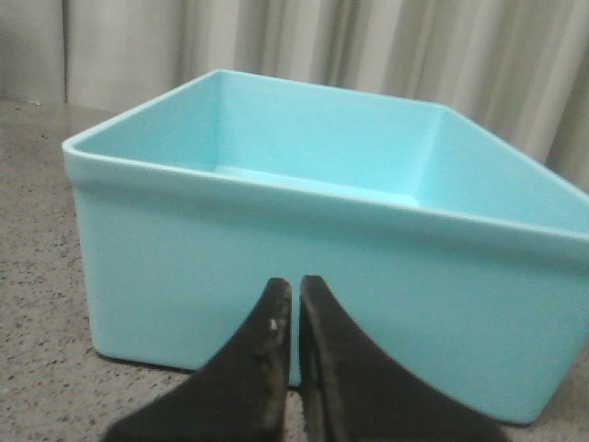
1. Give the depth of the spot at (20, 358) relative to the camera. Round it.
9 in
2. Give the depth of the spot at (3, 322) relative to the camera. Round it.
9 in
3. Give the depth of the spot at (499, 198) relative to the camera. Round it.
12 in
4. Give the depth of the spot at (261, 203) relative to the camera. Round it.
7 in
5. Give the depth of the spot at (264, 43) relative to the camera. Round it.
27 in
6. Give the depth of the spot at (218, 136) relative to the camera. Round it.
19 in
